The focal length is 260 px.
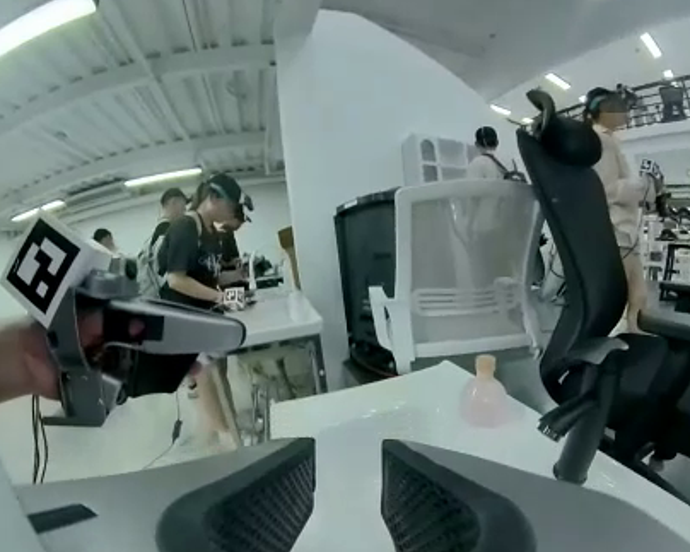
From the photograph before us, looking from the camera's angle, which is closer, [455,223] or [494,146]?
[455,223]

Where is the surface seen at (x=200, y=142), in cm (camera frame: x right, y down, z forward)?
(-205.0, -196.6, 334.8)

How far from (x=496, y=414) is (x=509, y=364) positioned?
18.37 inches

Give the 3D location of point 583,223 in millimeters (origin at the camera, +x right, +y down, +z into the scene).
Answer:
(541, -141, 471)

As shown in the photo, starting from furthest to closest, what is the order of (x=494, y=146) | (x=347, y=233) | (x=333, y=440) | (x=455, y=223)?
1. (x=494, y=146)
2. (x=347, y=233)
3. (x=455, y=223)
4. (x=333, y=440)

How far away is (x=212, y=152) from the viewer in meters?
3.535

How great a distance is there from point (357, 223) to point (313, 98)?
990mm

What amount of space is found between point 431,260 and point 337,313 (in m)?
1.102

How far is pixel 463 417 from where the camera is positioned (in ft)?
1.185

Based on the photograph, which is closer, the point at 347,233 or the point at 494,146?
the point at 347,233

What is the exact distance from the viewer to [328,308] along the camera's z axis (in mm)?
1717

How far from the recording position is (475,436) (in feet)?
1.047

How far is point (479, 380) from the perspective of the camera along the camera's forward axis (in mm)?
358

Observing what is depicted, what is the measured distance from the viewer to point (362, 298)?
5.083ft

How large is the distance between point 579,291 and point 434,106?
3.209 metres

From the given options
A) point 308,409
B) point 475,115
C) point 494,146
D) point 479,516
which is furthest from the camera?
point 475,115

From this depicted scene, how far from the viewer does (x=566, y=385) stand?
0.447 meters

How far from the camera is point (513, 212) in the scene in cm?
63.4

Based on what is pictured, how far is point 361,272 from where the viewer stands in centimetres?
153.3

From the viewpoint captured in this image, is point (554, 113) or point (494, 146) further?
point (494, 146)

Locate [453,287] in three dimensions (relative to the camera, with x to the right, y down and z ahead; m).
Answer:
(0.321, 0.030, 0.733)

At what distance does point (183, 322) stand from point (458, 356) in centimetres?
72.2

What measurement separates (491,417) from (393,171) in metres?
2.743
